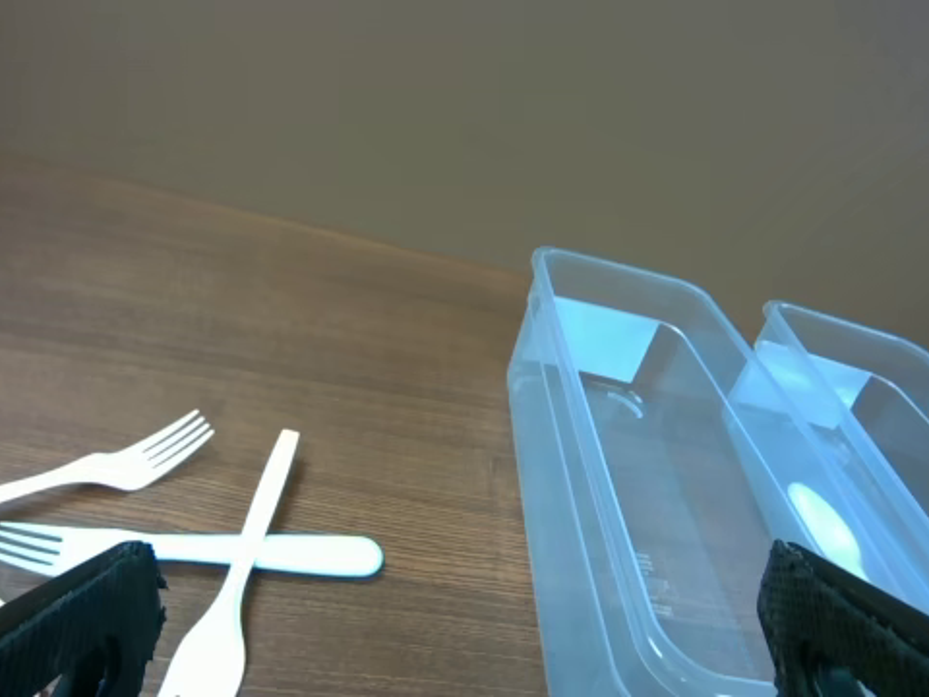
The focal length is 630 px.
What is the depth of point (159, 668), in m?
0.234
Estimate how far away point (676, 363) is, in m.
0.462
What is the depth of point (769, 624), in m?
0.093
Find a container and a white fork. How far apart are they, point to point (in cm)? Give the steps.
Container: at (676, 465), depth ≈ 43.1 cm
White fork: at (128, 467), depth ≈ 30.3 cm
Difference in the image plane ≈ 30.9 cm
Depth difference = 43.1 - 30.3 = 12.8 cm
Straight-line distance = √(difference in the image plane² + depth difference²) = √(30.9² + 12.8²) = 33.4 cm
